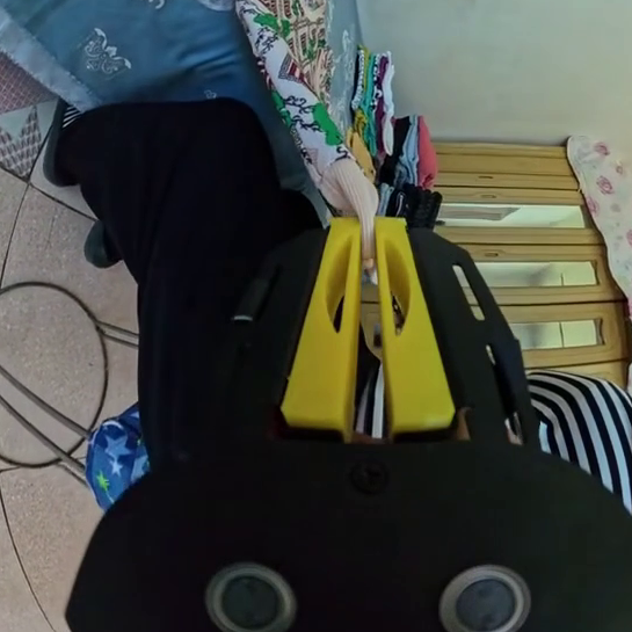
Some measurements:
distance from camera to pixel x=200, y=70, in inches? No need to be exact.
14 in
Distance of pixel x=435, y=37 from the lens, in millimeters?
1098 mm
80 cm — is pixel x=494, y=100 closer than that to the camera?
no
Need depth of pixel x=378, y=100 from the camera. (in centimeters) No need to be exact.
109 cm
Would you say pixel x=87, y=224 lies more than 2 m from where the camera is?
no
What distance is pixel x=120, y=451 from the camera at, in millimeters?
315 mm
